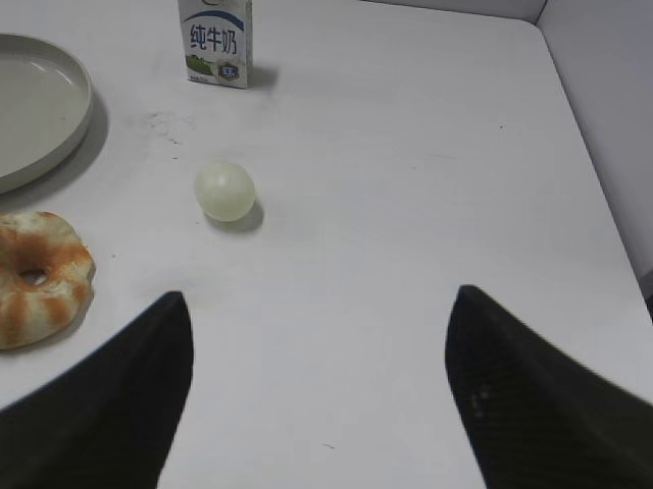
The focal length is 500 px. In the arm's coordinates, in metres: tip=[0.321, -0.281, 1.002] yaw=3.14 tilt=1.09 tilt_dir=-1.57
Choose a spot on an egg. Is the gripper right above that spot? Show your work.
Egg: at (225, 194)
Going straight down, the gripper lands: below the image
Offset right in the image ~ -0.070 m
Offset up in the image ~ 0.199 m
Image right, in the arm's axes = (cos(yaw), sin(yaw)) = (cos(3.14), sin(3.14)) = (-1.000, 0.002)
Image up, in the arm's axes = (-sin(yaw), cos(yaw)) = (-0.002, -1.000)
Move = offset right * image right + offset up * image up = -0.070 * (-1.000, 0.002) + 0.199 * (-0.002, -1.000) = (0.070, -0.199) m
New position = tip + move = (0.321, -0.281) + (0.070, -0.199) = (0.391, -0.480) m
Distance to move = sqrt(0.070**2 + (-0.199)**2) = 0.211 m
Lined up (within 0.02 m)? 0.211 >= 0.02, so no
